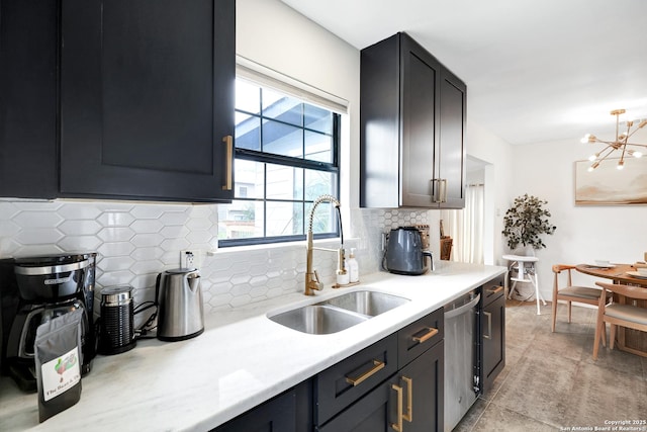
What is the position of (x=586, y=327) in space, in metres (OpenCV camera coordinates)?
(3.04, 1.28, 3.54)

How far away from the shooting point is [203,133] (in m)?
0.96

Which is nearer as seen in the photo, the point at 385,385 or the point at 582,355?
the point at 385,385

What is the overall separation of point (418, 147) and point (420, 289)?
924mm

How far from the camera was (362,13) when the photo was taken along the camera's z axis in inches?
66.0

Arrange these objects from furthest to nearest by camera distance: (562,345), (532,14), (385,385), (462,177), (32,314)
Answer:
(562,345), (462,177), (532,14), (385,385), (32,314)

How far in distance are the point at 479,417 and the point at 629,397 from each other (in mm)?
1198

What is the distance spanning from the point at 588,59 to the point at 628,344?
2.72 m

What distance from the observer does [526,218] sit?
4609 millimetres

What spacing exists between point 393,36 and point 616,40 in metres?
1.42

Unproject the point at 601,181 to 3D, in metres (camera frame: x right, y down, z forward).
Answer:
(3.87, -0.48, 4.28)

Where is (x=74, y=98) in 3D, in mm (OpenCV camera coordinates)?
(-585, -275, 721)

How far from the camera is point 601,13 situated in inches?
65.5

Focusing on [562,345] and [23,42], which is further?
[562,345]

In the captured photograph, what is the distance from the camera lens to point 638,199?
13.1ft

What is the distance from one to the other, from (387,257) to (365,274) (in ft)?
0.68

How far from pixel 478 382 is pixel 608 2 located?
2271 millimetres

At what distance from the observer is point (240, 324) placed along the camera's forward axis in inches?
47.2

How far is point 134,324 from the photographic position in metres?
1.12

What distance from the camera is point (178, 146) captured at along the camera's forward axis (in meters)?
0.90

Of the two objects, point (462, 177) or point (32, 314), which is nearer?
point (32, 314)

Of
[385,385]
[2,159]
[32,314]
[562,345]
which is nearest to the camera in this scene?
[2,159]

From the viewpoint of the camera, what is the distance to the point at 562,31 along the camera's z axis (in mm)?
1832
